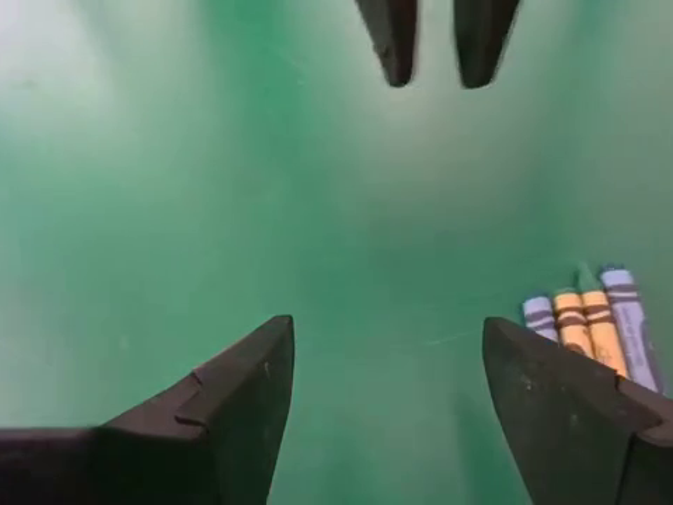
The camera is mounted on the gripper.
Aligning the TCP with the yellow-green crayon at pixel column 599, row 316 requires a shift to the right.
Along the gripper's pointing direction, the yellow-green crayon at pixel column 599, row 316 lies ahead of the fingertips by three centimetres.
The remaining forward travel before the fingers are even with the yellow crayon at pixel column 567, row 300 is four centimetres.
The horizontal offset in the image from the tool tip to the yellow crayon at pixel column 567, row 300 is six centimetres to the right.
